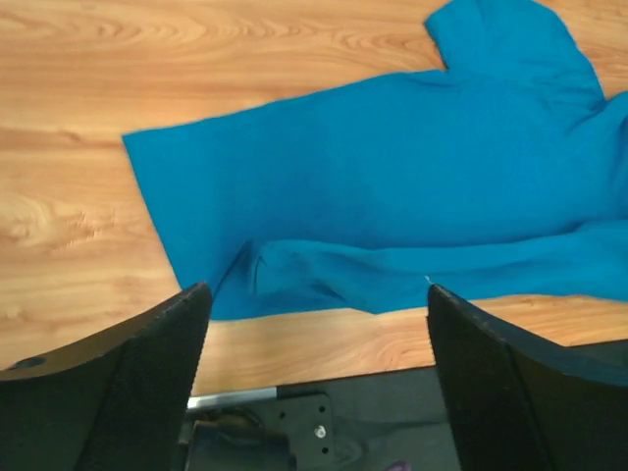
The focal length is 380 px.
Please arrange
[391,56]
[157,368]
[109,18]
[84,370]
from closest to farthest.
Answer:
1. [84,370]
2. [157,368]
3. [109,18]
4. [391,56]

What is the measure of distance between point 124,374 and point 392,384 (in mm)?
366

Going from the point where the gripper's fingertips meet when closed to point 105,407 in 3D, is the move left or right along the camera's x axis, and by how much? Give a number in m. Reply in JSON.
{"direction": "left", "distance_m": 0.041}

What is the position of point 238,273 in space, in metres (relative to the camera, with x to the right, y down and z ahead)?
(-0.081, 0.035, 0.379)

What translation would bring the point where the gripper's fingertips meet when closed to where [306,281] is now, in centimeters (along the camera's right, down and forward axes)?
(-1.3, 2.3, 23.9)

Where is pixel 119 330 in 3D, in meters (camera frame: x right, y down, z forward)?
(-0.050, 0.023, 0.094)

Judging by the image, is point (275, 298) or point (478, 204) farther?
point (478, 204)

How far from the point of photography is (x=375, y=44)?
1.456 ft

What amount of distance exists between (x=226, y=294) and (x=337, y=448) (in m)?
0.19

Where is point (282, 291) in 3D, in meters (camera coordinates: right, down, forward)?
(-0.039, 0.054, 0.384)

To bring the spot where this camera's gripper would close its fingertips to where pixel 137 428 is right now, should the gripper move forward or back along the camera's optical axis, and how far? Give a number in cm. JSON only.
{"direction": "back", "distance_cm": 6.1}

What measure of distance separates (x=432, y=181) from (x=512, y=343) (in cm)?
37.6

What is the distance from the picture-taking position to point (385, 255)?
39.7cm

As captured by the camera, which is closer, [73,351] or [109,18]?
[73,351]

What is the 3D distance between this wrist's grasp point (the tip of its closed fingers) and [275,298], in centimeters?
24.2

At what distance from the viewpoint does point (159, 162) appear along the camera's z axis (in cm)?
38.0

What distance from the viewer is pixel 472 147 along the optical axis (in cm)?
45.5

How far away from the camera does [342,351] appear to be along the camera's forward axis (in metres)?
0.40

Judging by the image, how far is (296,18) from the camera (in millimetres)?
427

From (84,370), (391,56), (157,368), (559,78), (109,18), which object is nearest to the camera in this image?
(84,370)

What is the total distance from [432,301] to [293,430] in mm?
302

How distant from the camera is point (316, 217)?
40.7 cm

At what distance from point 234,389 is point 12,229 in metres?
0.26

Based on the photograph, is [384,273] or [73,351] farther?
[384,273]

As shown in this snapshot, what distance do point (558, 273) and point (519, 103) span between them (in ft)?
0.70

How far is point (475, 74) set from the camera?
46.4 centimetres

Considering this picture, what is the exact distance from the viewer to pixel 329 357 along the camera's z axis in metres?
0.40
